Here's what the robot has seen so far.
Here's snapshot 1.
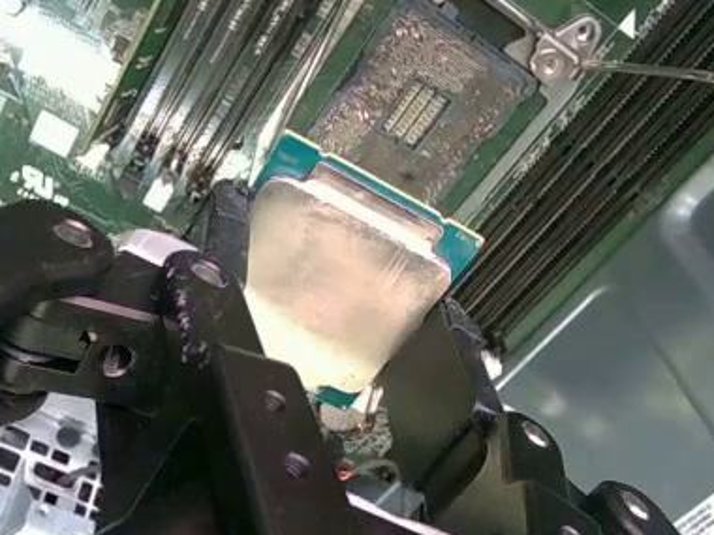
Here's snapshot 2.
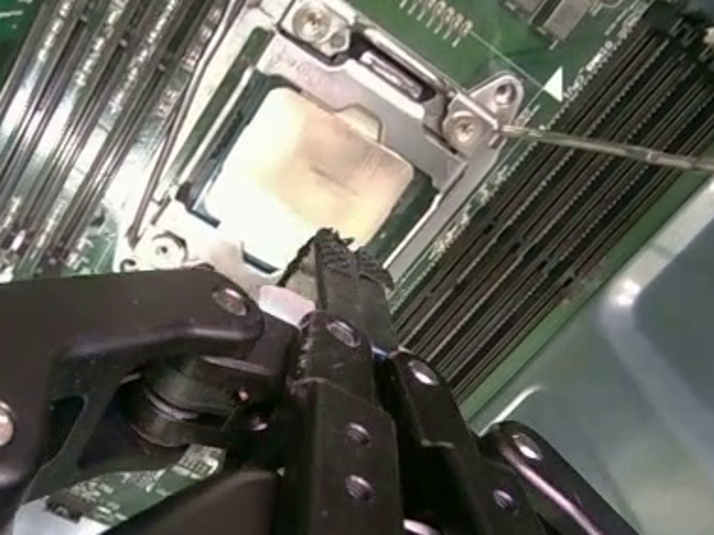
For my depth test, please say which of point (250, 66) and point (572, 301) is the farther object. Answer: point (572, 301)
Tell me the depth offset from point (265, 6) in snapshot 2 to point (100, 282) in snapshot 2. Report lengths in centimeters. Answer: -7.9
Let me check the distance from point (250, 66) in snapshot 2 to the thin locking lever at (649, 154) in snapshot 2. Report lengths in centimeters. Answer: 10.5
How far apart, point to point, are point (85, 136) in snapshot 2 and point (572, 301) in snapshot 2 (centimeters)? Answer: 14.4
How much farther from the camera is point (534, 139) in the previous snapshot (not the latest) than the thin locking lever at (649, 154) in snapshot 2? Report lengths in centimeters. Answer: 4.6
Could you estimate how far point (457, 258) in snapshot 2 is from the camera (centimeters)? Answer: 21.4
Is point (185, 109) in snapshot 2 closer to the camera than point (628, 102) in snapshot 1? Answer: Yes.
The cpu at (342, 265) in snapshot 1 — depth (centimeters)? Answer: 14.5
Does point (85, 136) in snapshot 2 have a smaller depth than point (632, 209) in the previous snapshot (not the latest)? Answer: Yes.
